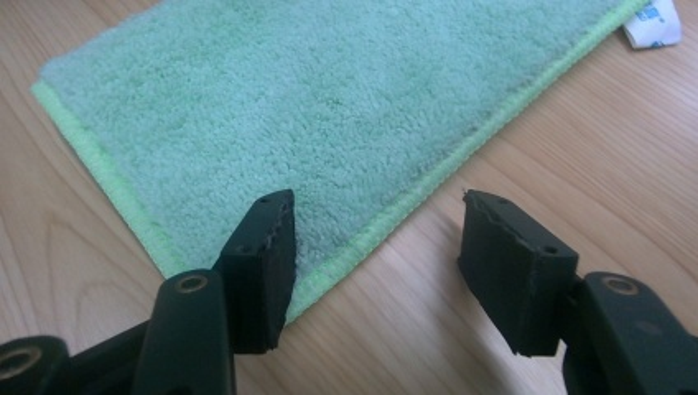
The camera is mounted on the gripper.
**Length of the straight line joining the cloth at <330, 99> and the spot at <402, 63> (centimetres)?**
3.1cm

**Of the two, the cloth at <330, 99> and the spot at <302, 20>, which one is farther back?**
the spot at <302, 20>

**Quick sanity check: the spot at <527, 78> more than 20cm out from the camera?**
no

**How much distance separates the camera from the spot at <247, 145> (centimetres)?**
11.1cm

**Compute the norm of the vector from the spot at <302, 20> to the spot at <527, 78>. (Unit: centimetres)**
8.8cm

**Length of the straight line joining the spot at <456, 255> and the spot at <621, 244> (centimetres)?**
5.1cm

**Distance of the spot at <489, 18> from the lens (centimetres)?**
13.9cm

